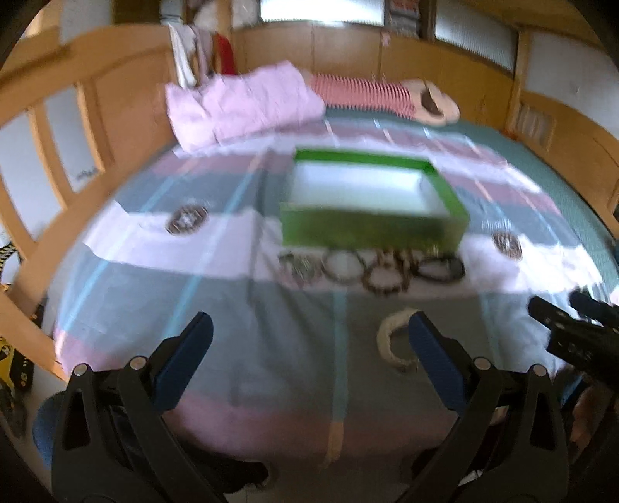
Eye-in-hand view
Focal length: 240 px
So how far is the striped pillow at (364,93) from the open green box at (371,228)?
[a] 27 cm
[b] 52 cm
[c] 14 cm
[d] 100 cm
d
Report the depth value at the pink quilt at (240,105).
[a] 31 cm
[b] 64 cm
b
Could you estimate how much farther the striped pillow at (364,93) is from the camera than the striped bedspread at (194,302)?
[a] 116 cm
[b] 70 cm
b
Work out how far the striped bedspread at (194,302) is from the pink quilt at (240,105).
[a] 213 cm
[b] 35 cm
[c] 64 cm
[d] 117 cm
c
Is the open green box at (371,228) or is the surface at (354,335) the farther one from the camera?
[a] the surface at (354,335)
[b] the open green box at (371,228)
b
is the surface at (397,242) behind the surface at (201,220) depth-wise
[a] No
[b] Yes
a
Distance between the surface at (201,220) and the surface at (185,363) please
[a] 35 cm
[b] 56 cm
a
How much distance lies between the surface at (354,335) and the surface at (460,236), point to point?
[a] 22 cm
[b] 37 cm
a
